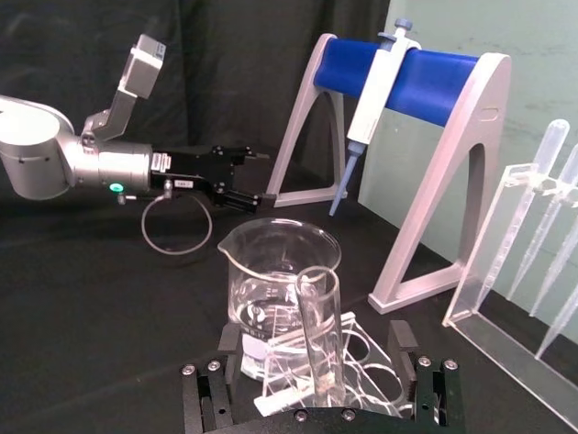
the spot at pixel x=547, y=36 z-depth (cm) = 61.7
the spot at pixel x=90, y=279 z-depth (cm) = 40.7
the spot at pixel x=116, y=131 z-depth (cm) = 37.0
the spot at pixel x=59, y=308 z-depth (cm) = 36.4
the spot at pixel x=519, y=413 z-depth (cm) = 31.5
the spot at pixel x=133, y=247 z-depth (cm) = 47.1
